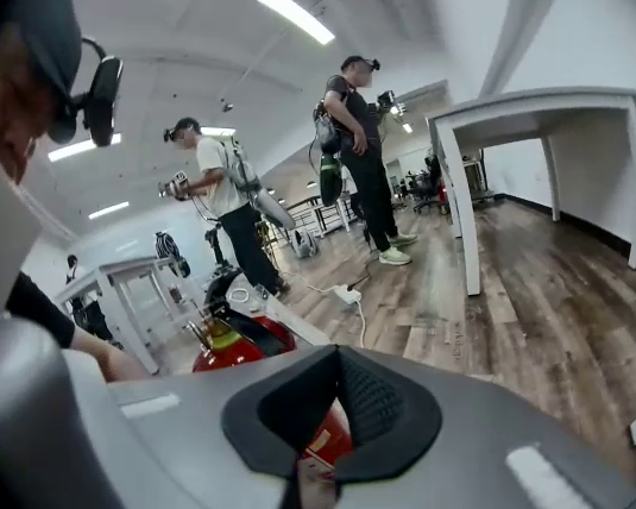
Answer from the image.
Prompt: which one is more distant pixel (298, 296) or pixel (501, 182)
(1) pixel (501, 182)
(2) pixel (298, 296)
Response: (1)

Prompt: Which is more close to camera, pixel (359, 340) or pixel (507, 246)?
(1) pixel (359, 340)
(2) pixel (507, 246)
Response: (1)

Prompt: Say the depth of pixel (225, 328).
(1) 11.1 inches
(2) 4.1 inches
(3) 6.8 inches
Response: (3)

Prompt: distance from camera to pixel (430, 130)?
(1) 12.3 inches
(2) 22.2 inches
Response: (2)

Prompt: Find the depth of pixel (449, 112).
(1) 56.2 inches
(2) 30.1 inches
(3) 105.0 inches
(4) 16.1 inches
Response: (4)

